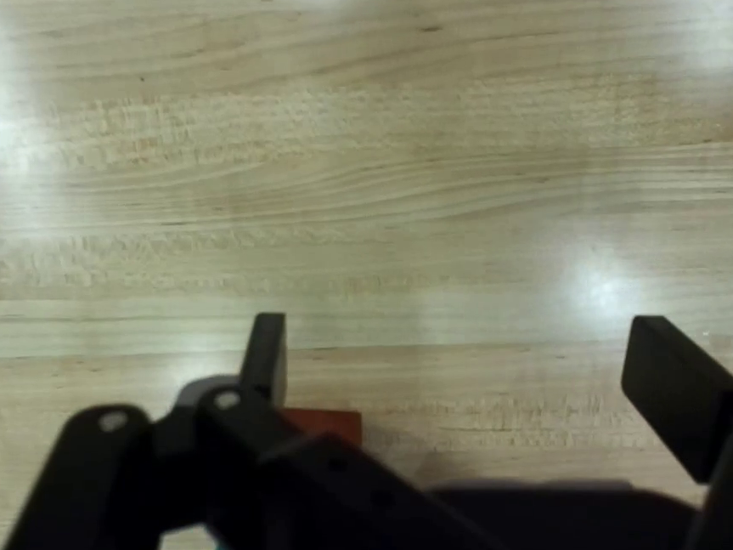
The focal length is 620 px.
Prompt: How much farther away does the spot at pixel column 711, row 329 sit than the spot at pixel column 361, row 481?
Response: About 17.1 cm

Prompt: How far from the spot at pixel column 639, row 19 is the spot at pixel column 57, row 368?
Response: About 26.2 cm

Prompt: Looking at this photo, what's the depth of the spot at pixel column 57, row 368?
Response: About 26.1 cm

Prompt: Give the depth of the spot at pixel column 277, row 298 relative to the camera.
Response: About 25.0 cm

Prompt: depth of the spot at pixel column 639, row 19
Response: About 21.6 cm

